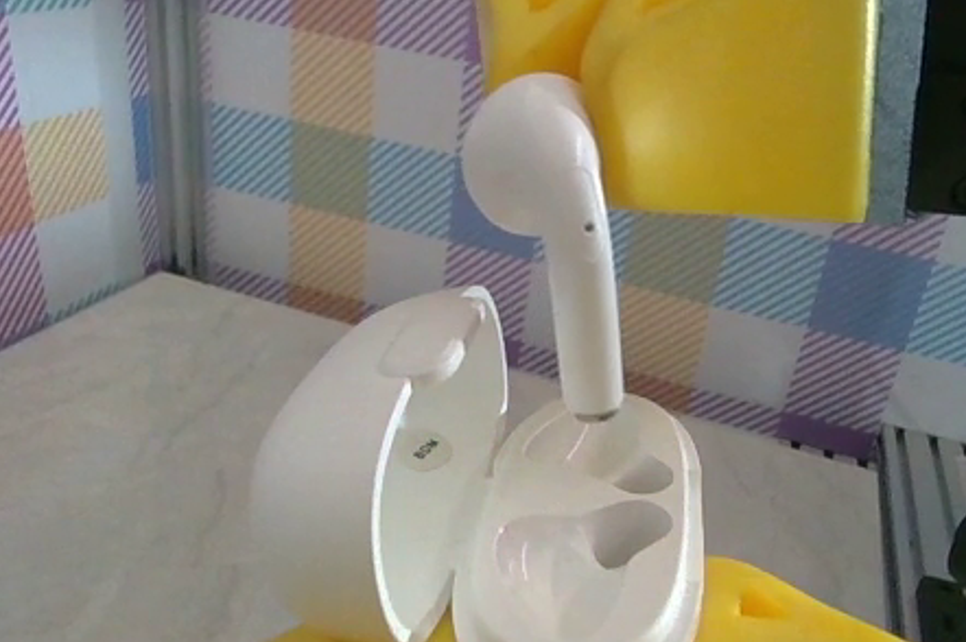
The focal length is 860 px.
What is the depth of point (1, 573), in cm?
49.0
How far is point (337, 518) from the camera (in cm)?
6.2
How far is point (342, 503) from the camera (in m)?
0.062
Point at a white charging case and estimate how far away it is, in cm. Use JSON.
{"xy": [582, 577], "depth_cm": 7.3}
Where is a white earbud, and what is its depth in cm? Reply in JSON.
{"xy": [554, 206], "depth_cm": 7.5}
